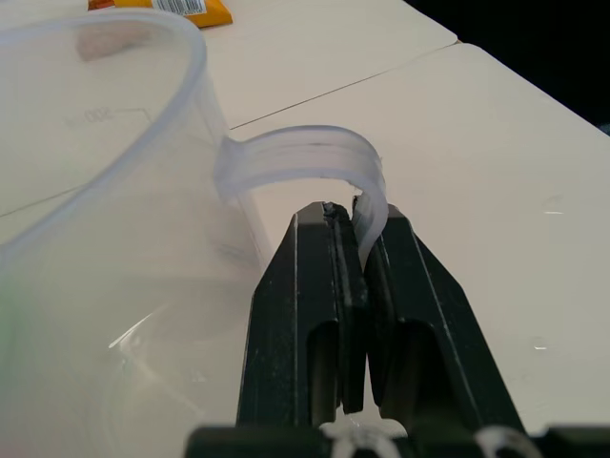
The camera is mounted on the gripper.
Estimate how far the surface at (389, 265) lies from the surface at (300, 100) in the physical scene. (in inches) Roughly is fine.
9
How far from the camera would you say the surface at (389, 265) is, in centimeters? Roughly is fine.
6
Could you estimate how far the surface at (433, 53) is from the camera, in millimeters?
294
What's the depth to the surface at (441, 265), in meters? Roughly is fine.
0.06
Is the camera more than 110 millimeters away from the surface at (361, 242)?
No.
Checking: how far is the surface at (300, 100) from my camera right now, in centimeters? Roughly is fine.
26
